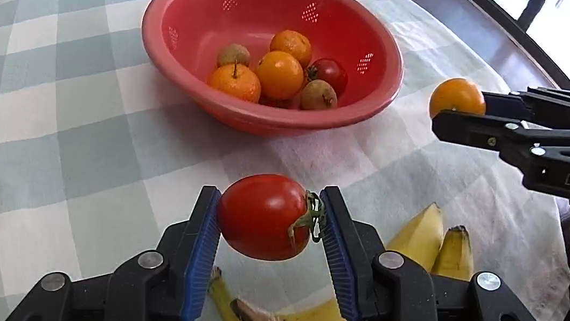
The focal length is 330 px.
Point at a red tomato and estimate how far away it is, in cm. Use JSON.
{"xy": [264, 217], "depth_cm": 10.1}
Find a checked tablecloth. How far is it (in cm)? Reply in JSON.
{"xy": [37, 117], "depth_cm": 20.8}
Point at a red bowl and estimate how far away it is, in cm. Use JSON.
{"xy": [194, 90], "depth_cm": 17.9}
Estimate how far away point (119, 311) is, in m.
0.058
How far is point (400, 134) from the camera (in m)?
0.271
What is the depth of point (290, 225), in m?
0.102
